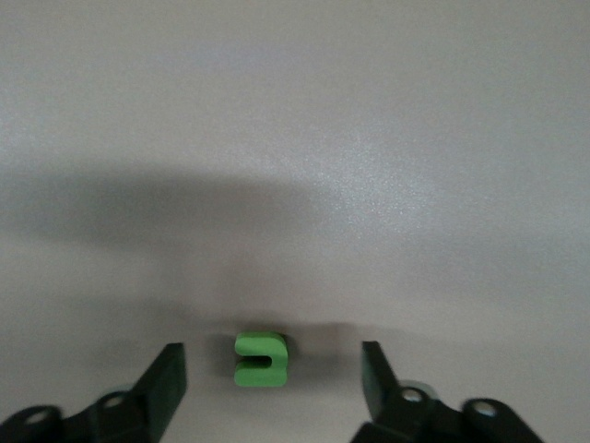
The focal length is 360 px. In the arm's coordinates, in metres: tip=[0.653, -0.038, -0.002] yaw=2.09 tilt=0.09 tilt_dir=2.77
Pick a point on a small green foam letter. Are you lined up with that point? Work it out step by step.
Small green foam letter: pixel (263, 368)
Where the gripper would land: (273, 353)
Error right in the image ≈ -0.005 m
Error up in the image ≈ -0.006 m
Image right, in the arm's axes = (cos(yaw), sin(yaw)) = (cos(2.09), sin(2.09)) = (-0.496, 0.868)
Image up, in the arm's axes = (-sin(yaw), cos(yaw)) = (-0.868, -0.496)
Move = error right × image right + error up × image up = -0.005 × (-0.496, 0.868) + (-0.006) × (-0.868, -0.496) = (0.008, -0.001) m
Target = tip + move = (0.653, -0.038) + (0.008, -0.001) = (0.661, -0.039) m
Length of the move = √(0.008² + (-0.001)²) = 0.008 m
Lined up (within 0.02 m)? 0.008 < 0.02, so yes
